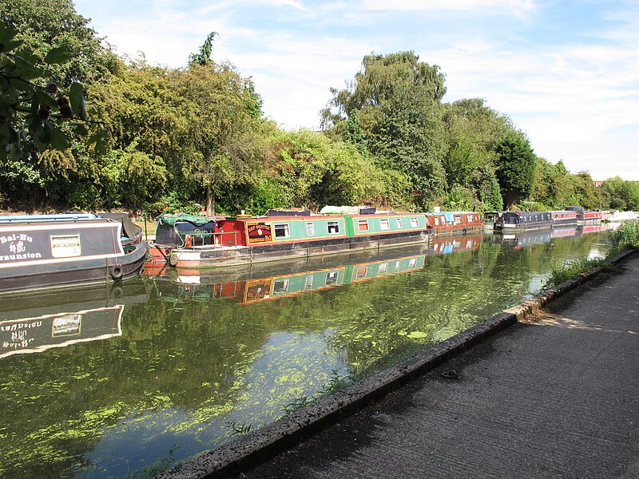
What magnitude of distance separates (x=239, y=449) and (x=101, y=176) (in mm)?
15143

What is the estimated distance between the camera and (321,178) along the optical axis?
22859mm

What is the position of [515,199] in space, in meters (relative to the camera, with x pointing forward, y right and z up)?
(42.75, 17.65, 3.56)

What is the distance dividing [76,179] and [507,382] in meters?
16.0

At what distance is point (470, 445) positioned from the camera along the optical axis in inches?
113

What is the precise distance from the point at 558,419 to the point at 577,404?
0.36m

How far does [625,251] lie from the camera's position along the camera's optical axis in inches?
536

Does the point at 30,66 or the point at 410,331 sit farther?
the point at 410,331

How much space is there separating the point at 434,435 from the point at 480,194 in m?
37.9

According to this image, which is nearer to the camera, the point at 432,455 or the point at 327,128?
the point at 432,455

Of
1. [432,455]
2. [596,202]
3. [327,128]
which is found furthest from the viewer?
[596,202]

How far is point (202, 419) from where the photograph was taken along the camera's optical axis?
172 inches

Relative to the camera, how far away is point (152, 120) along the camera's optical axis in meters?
15.4

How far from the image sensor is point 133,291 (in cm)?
1037

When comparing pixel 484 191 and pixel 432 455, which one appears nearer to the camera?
pixel 432 455

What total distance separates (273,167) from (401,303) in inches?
544

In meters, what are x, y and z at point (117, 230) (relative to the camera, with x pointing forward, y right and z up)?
(11.27, -4.79, 0.22)

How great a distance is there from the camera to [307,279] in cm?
1220

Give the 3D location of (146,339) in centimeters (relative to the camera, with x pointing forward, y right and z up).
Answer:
(703, -256, -148)

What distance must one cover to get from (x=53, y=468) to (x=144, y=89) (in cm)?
1418

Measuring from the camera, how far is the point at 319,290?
1078 centimetres

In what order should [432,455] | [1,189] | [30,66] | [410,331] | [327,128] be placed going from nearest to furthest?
1. [30,66]
2. [432,455]
3. [410,331]
4. [1,189]
5. [327,128]

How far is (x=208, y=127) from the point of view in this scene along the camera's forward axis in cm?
1725
